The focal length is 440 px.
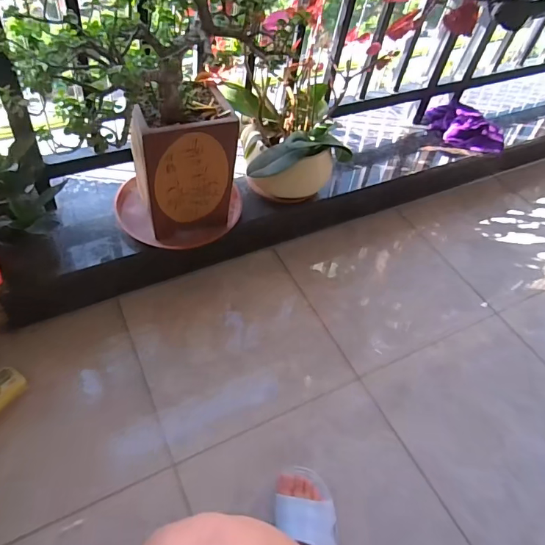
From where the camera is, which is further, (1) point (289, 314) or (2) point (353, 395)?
(1) point (289, 314)

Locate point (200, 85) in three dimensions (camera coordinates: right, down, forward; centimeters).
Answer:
(-14.3, -37.2, 83.4)

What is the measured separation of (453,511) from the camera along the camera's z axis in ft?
2.711

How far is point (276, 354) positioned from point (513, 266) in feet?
2.341

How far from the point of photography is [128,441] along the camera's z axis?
0.816 meters

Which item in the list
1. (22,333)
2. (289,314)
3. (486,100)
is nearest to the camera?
(22,333)

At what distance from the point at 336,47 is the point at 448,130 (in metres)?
0.503

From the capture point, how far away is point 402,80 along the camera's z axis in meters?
1.249

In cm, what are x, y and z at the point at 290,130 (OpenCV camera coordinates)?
(4.0, -32.8, 99.2)

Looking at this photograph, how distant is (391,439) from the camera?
0.884 metres

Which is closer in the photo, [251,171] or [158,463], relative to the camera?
[158,463]

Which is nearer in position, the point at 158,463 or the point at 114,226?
the point at 158,463

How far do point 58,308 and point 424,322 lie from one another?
806 millimetres

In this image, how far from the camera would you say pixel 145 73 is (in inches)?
26.42

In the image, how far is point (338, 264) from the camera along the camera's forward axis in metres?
1.129

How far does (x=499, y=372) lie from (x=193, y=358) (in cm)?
64.4

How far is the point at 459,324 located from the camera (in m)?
1.049

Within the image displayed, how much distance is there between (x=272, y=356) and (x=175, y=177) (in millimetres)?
427

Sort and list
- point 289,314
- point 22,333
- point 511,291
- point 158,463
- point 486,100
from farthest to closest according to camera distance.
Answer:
point 486,100 → point 511,291 → point 289,314 → point 22,333 → point 158,463

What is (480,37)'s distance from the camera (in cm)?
122.1

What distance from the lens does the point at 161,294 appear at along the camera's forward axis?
3.375ft

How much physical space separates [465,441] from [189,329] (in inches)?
22.73

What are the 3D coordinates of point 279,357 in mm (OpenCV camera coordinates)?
(11, 176, 958)
